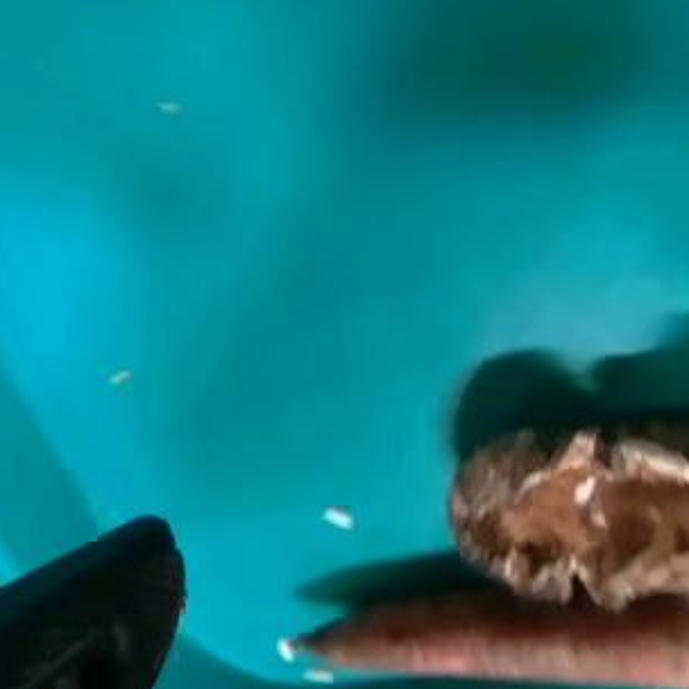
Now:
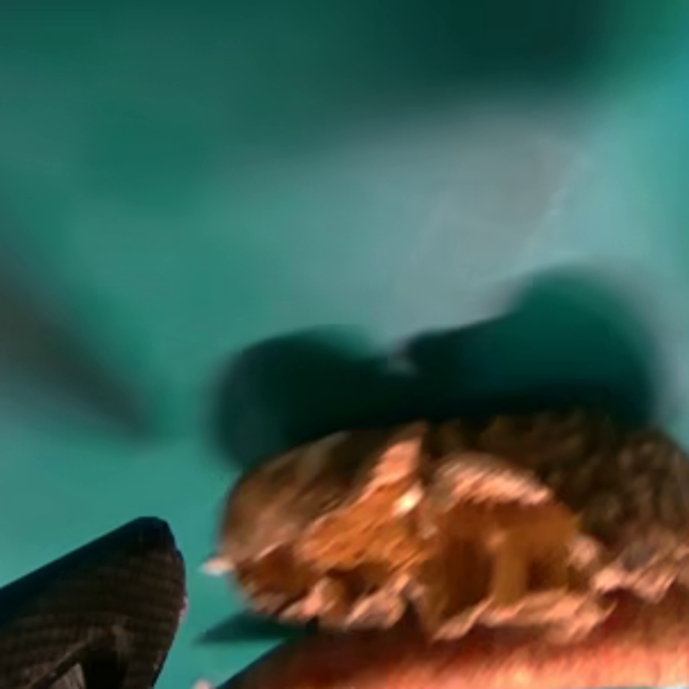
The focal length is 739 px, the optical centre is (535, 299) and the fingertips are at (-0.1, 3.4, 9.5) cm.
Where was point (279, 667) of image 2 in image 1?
[362, 619]
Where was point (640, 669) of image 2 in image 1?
[665, 667]
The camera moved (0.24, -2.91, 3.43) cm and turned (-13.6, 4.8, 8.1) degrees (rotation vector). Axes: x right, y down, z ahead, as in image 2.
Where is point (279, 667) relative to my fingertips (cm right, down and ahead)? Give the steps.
Match in image 1: (362, 619)
Lens distortion: small
Without the rotation = (362, 619) rotated by (13.6, -4.8, -8.1) degrees = (343, 455)
Shift in y = 455 − 667 = -212 px
Pixels from centre = 455 − 299 = 156 px
Depth = (focal length × move down − pixels from centre × move ahead) ÷ shift = (739 × (-2.91) − 156 × 3.43) ÷ (-212) = (-2150.49 − 535.08) ÷ (-212) = -2685.57 ÷ (-212) = 12.7 cm
Right of the camera = (x − centre x) × depth ÷ focal length = (279 − 535) × 12.7 ÷ 739 = -4.4 cm
Down from the camera = (y − centre y) × depth ÷ focal length = (667 − 299) × 12.7 ÷ 739 = 6.3 cm
From the fingertips = (right, down, depth) − fingertips = (-4.4, 6.3, 12.7) − (-0.1, 3.4, 9.5) = (-4.3, 2.9, 3.2) cm
Is that point where the fingertips would close? no
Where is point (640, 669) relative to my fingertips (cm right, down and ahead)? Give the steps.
Match in image 1: (665, 667)
Lens distortion: small
Without the rotation = (665, 667) rotated by (13.6, -4.8, -8.1) degrees = (628, 450)
Shift in y = 450 − 669 = -219 px
Pixels from centre = 450 − 299 = 151 px
Depth = (focal length × move down − pixels from centre × move ahead) ÷ shift = (739 × (-2.91) − 151 × 3.43) ÷ (-219) = (-2150.49 − 517.93) ÷ (-219) = -2668.42 ÷ (-219) = 12.2 cm
Right of the camera = (x − centre x) × depth ÷ focal length = (640 − 535) × 12.2 ÷ 739 = 1.7 cm
Down from the camera = (y − centre y) × depth ÷ focal length = (669 − 299) × 12.2 ÷ 739 = 6.1 cm
From the fingertips = (right, down, depth) − fingertips = (1.7, 6.1, 12.2) − (-0.1, 3.4, 9.5) = (1.8, 2.7, 2.7) cm
Is that point where the fingertips would close? no
